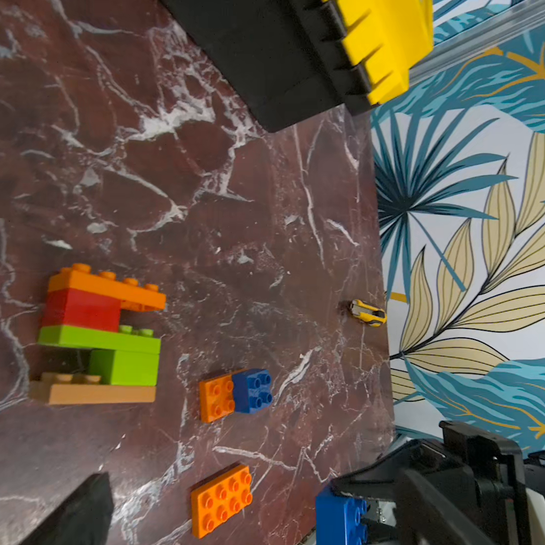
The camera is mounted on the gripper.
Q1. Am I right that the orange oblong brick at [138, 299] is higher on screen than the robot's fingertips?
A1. Yes.

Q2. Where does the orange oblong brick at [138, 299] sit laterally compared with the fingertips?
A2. 7.3cm to the left or so.

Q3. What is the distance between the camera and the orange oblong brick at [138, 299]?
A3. It's 21.6cm away.

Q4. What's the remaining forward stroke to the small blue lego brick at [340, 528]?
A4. Estimated 5.6cm.

